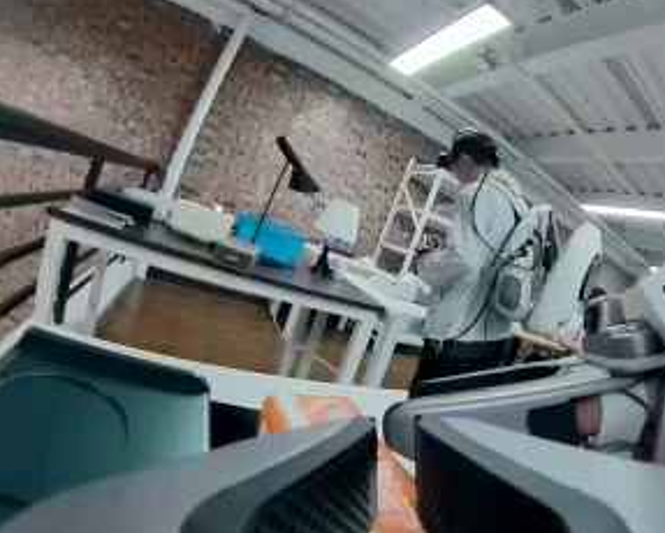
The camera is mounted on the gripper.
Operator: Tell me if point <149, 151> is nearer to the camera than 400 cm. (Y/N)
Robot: Y.
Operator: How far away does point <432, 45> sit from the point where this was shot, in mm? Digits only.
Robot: 2021
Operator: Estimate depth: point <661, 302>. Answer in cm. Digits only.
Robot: 10
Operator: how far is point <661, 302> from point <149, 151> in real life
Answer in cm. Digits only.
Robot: 355
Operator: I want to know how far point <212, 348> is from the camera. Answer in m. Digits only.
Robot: 2.28
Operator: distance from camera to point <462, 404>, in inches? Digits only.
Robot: 5
